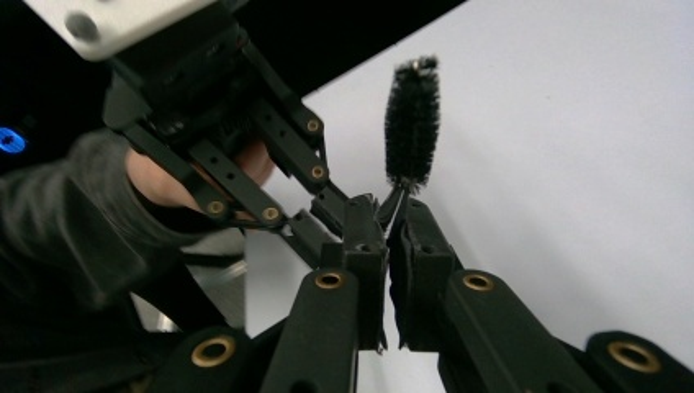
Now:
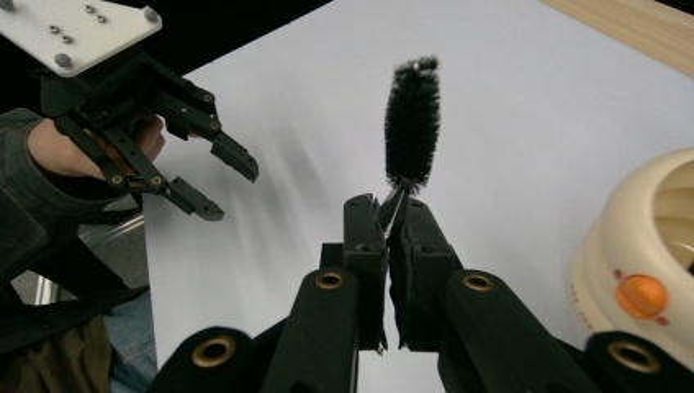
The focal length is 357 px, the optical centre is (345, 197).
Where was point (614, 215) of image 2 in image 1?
out of view
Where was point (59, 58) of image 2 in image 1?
moved
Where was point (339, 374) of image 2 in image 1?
on the gripper
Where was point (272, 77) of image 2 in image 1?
[380, 95]
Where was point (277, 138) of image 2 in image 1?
hidden
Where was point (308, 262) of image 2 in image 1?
hidden
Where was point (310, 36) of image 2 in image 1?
[420, 51]
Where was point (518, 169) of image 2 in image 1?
out of view
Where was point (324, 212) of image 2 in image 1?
[456, 235]
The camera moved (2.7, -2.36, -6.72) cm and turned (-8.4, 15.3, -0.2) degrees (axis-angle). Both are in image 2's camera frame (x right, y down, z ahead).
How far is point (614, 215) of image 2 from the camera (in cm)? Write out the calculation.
In image 1: out of view, so can't triangulate
Depth ≈ 16.3 cm
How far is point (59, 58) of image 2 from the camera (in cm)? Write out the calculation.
In image 1: it moved, so can't triangulate
Depth ≈ 18.9 cm
